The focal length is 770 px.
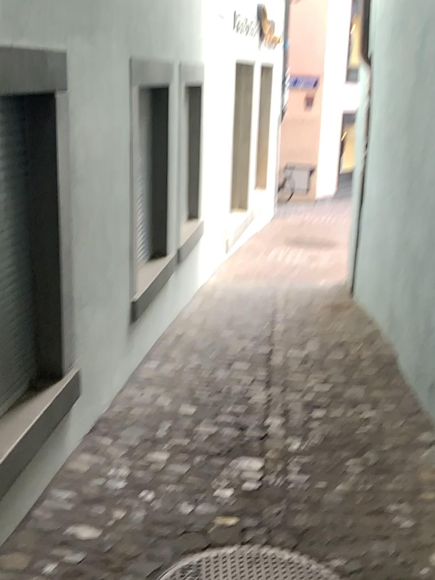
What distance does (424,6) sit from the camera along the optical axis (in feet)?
14.5

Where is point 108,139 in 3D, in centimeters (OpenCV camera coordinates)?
(-54, -74, 381)

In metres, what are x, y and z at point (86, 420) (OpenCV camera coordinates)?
(-0.65, 0.65, 3.84)

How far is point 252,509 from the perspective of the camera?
10.2 feet

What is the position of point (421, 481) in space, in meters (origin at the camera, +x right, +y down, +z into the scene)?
(0.90, 0.84, 3.33)

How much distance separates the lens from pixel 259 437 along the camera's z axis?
380cm

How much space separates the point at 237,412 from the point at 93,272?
109 centimetres

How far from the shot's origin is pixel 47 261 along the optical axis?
3.15m

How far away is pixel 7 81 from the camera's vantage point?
100 inches

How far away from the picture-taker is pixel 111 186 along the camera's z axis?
3.90 metres

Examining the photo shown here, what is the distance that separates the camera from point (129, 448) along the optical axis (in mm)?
3618

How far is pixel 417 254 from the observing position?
178 inches

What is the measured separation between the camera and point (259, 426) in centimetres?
393
